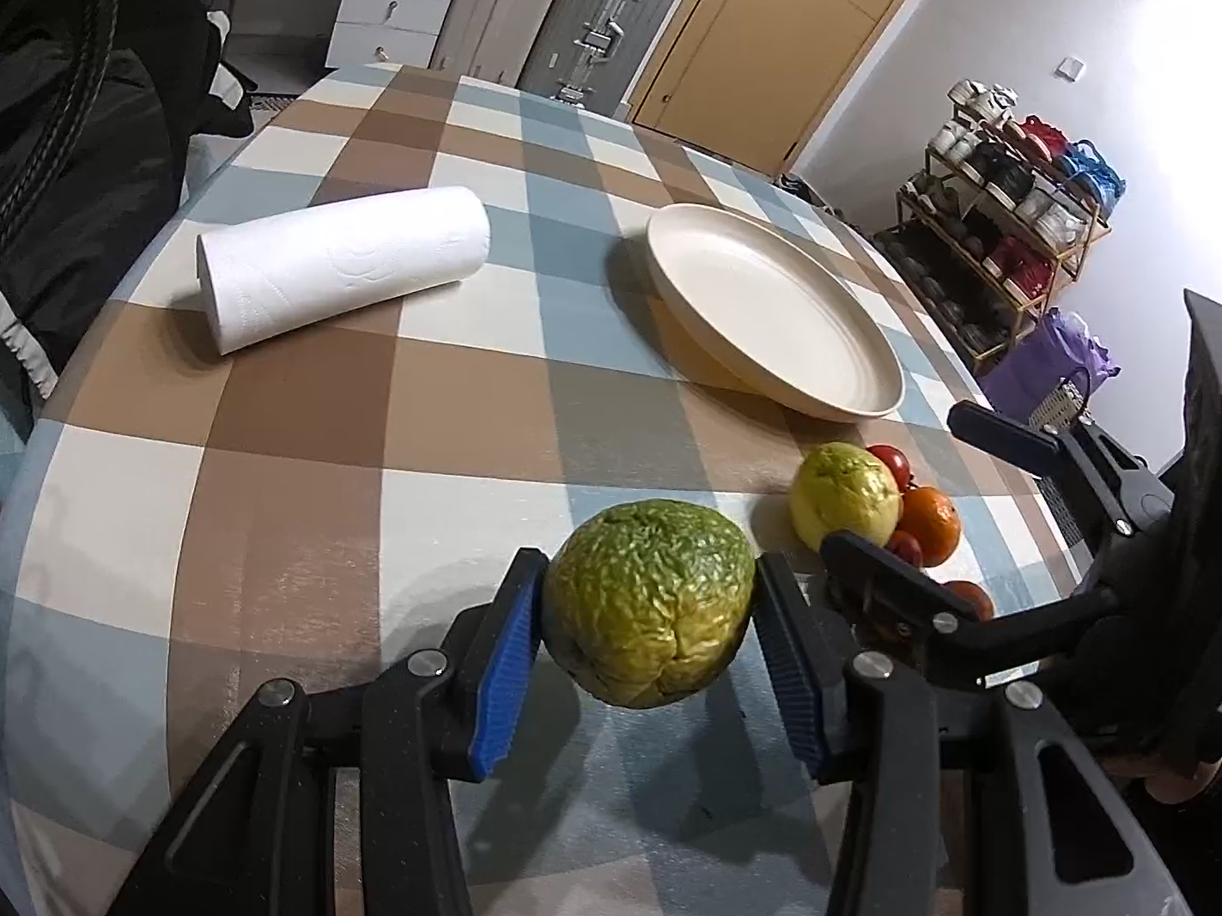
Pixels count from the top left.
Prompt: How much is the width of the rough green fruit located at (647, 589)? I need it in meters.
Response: 0.043

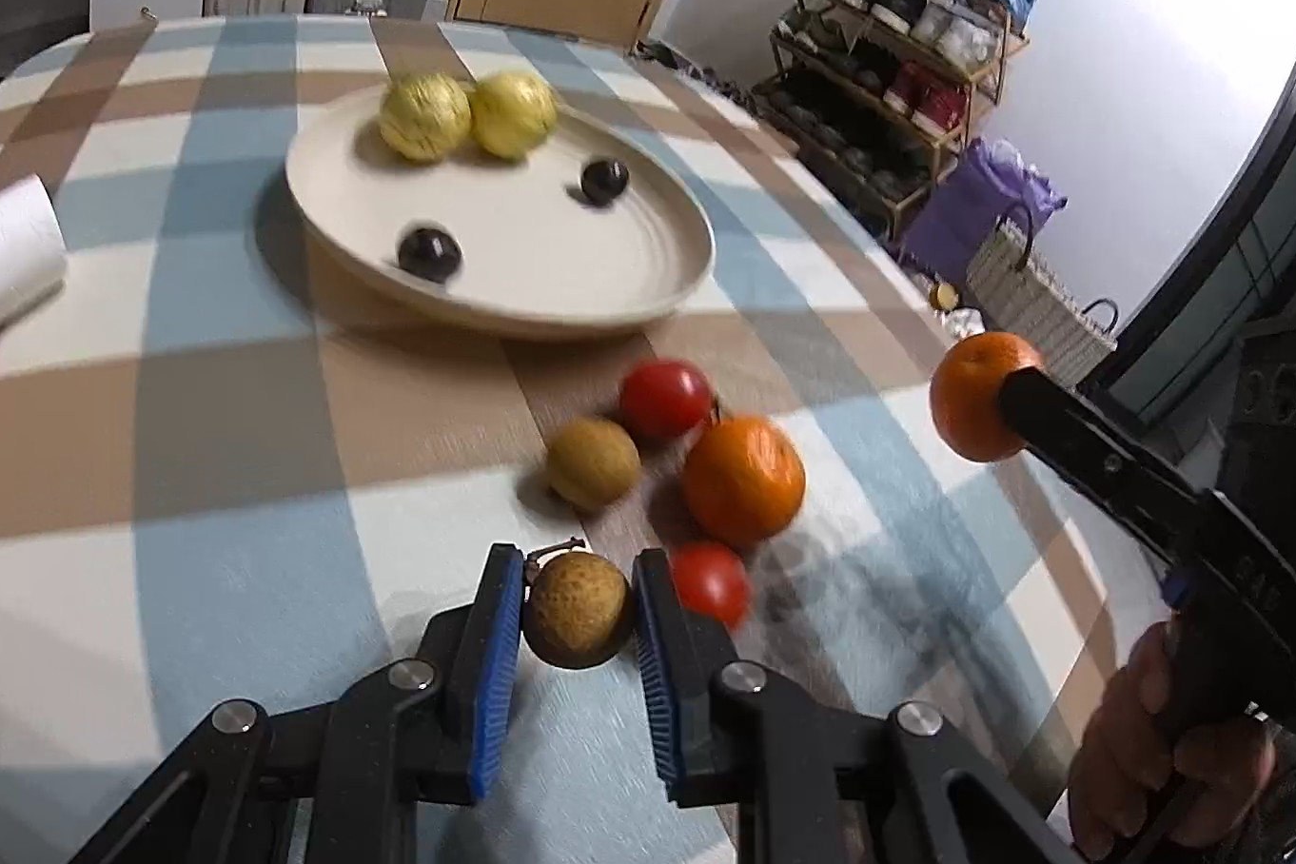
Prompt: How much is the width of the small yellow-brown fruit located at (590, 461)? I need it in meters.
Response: 0.027

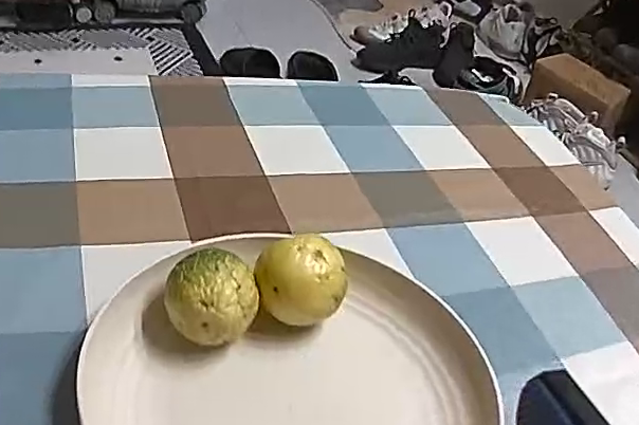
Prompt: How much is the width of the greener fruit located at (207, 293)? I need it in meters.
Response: 0.042

